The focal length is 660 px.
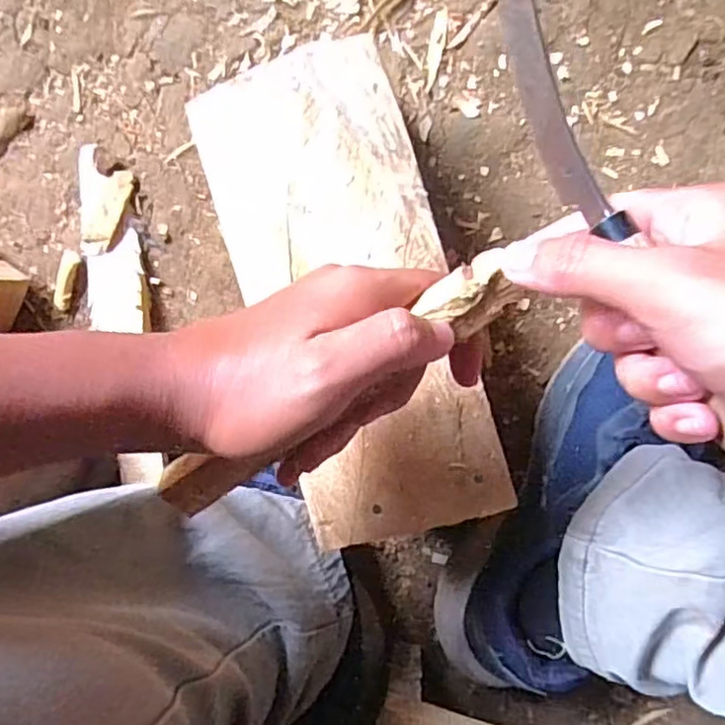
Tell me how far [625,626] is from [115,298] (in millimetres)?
403

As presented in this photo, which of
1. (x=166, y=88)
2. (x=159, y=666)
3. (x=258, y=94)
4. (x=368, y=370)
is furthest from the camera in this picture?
(x=166, y=88)

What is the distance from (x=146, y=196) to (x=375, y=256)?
0.763 feet

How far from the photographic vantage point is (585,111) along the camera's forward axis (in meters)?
0.461

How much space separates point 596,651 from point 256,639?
0.624 feet

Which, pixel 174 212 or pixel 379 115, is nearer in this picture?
pixel 379 115

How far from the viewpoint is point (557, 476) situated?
0.421m

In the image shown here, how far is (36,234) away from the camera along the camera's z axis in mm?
525

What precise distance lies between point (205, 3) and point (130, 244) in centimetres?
18.4

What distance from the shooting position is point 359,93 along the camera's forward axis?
36.6 cm

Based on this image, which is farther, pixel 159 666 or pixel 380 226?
pixel 380 226

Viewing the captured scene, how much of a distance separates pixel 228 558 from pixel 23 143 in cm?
36.9

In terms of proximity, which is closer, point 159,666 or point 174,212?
point 159,666

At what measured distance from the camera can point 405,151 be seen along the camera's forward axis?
1.201 ft

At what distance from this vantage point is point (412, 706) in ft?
1.388

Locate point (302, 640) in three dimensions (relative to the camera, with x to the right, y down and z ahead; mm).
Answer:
(-34, 159, 377)

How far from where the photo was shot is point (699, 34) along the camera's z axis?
17.64 inches

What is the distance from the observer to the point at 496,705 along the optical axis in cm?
51.8

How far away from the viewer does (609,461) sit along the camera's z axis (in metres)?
0.409

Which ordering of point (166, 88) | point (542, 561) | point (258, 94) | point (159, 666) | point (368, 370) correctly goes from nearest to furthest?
point (368, 370), point (159, 666), point (258, 94), point (542, 561), point (166, 88)

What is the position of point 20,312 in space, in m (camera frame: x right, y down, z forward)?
(-0.272, -0.040, 0.525)

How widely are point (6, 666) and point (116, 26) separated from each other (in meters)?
0.461

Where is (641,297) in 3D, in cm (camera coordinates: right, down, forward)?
(8.5, -2.0, 20.1)
